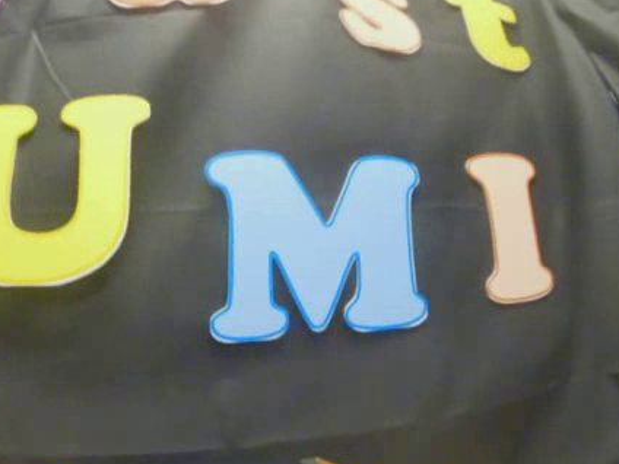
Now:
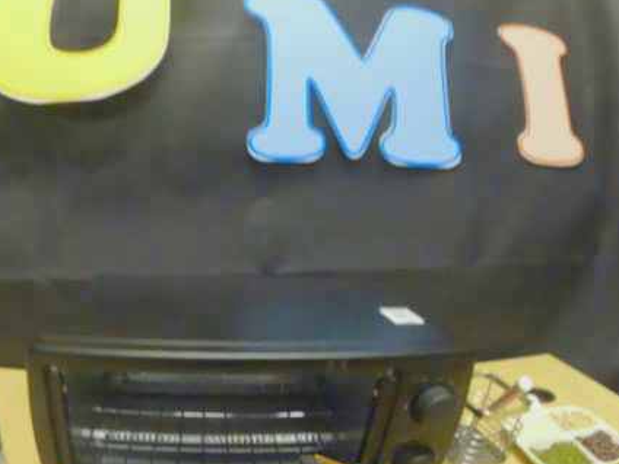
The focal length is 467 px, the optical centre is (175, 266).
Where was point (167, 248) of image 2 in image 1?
[133, 427]
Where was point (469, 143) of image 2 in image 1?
[435, 297]
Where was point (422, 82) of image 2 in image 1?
[387, 240]
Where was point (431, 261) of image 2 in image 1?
[398, 419]
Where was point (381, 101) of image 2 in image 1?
[346, 268]
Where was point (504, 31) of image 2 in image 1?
[471, 164]
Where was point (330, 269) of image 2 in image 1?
[297, 438]
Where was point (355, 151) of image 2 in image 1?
[319, 323]
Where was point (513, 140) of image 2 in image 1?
[480, 284]
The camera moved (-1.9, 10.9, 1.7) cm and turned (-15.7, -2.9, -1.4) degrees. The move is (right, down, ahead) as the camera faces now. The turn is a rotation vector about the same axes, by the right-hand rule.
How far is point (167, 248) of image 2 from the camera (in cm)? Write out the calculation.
In image 1: (133, 427)
Lens distortion: too large to triangulate
Depth by eye ≈ 67.0 cm
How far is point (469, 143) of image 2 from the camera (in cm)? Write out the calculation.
In image 1: (435, 297)
Lens distortion: too large to triangulate
Depth by eye ≈ 62.0 cm
